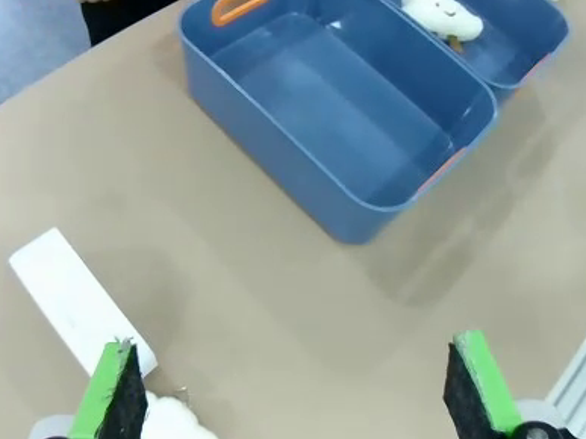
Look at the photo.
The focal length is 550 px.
depth from camera for the spot at pixel column 501, row 259
Measure in centimeters. Answer in a sentence.
=> The photo places the spot at pixel column 501, row 259 at a depth of 53.9 cm.
Let me know the depth of the spot at pixel column 520, row 114. Measure in centimeters. Answer in a sentence.
=> From the lens, the spot at pixel column 520, row 114 is about 62.6 cm away.
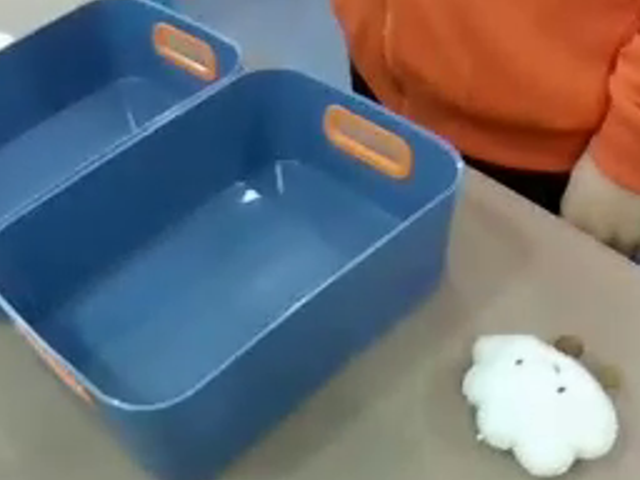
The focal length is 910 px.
depth from camera for the spot at pixel column 601, row 406
Measure in centimeters. Answer in a sentence.
=> The photo places the spot at pixel column 601, row 406 at a depth of 50.6 cm.
Let me know the depth of the spot at pixel column 551, row 298. Measure in centimeters. Answer in a sentence.
=> From the lens, the spot at pixel column 551, row 298 is about 61.2 cm away.
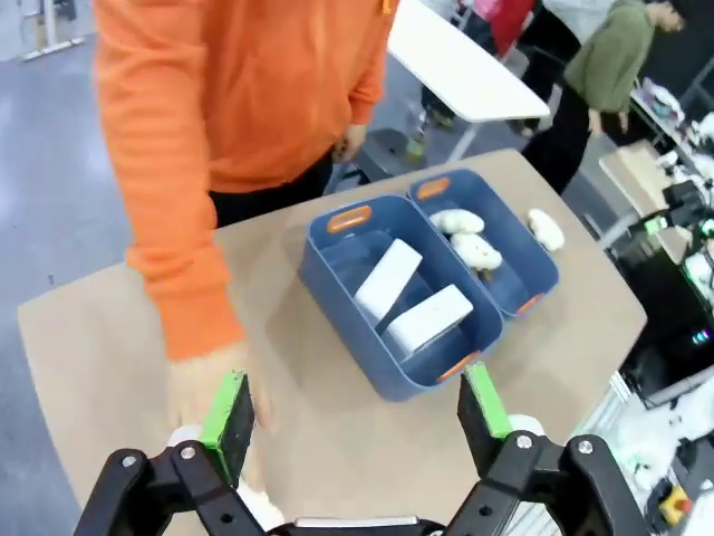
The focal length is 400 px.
depth from camera for the spot at pixel column 28, row 274
Measure in centimeters. Answer in a sentence.
=> The photo places the spot at pixel column 28, row 274 at a depth of 116.4 cm.
Let me know the depth of the spot at pixel column 109, row 80. Measure in centimeters. Answer in a sentence.
=> From the lens, the spot at pixel column 109, row 80 is about 29.2 cm away.
